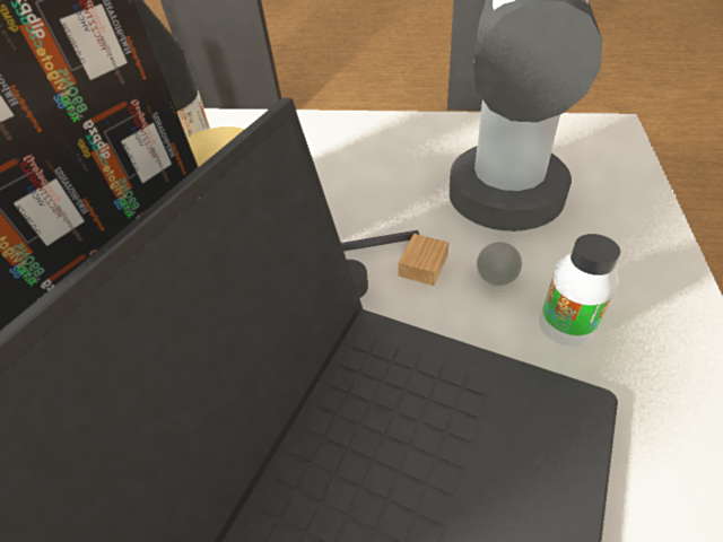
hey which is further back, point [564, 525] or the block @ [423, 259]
the block @ [423, 259]
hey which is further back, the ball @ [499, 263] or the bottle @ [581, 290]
the ball
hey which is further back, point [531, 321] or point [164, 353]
point [531, 321]
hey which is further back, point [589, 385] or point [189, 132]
point [189, 132]
